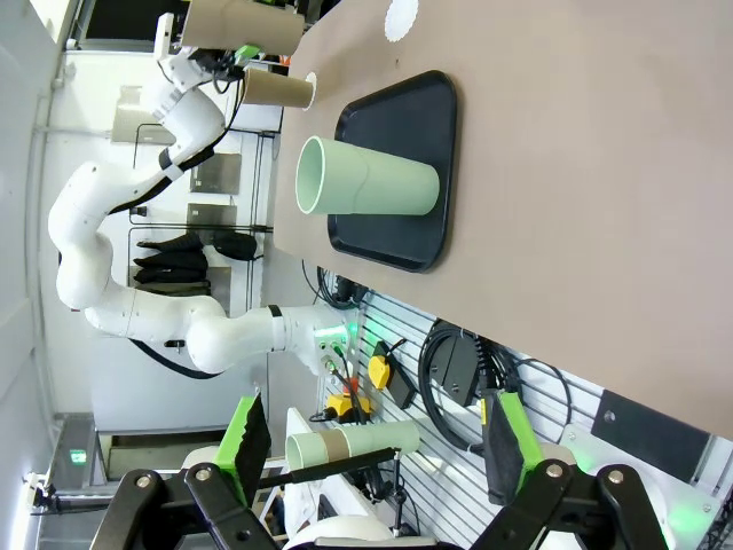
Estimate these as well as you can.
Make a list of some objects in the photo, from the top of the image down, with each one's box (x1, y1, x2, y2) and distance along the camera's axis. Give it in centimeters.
brown cardboard cup: [182, 0, 305, 55]; 41.7 cm
brown cardboard cup: [243, 68, 314, 109]; 80.8 cm
black tray: [328, 71, 457, 272]; 53.5 cm
light green cup: [297, 136, 440, 215]; 41.4 cm
yellow plug: [368, 355, 391, 391]; 84.6 cm
light green cup: [337, 421, 420, 456]; 76.7 cm
light green cup: [285, 432, 329, 470]; 65.6 cm

